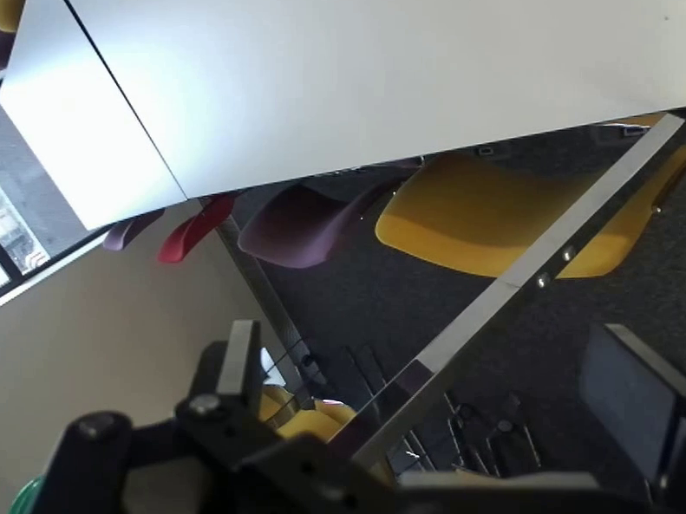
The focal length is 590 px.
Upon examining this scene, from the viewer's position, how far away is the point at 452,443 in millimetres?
3050

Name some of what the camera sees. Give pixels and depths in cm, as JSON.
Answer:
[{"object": "pole", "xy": [502, 280], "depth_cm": 49.8}]

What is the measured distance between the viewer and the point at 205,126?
1.416m

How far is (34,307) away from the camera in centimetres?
329.5

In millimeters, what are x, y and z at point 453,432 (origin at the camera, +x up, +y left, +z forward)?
(-863, -535, 2929)

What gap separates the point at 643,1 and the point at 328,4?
45.5 centimetres

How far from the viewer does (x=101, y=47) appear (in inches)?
62.56

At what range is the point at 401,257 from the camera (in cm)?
253.3

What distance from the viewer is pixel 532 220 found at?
0.983m

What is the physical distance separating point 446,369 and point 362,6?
2.022 feet

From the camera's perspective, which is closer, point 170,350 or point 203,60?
point 203,60

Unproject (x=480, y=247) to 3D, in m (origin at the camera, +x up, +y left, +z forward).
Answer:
(0.015, -0.224, 0.998)

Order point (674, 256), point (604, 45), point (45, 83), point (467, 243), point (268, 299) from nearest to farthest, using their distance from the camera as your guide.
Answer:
point (604, 45)
point (467, 243)
point (674, 256)
point (45, 83)
point (268, 299)

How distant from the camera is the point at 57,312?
336.3cm

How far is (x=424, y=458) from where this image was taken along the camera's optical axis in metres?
3.260

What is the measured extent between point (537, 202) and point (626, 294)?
3.124 ft

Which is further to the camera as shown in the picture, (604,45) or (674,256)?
(674,256)

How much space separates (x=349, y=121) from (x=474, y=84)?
0.275 metres
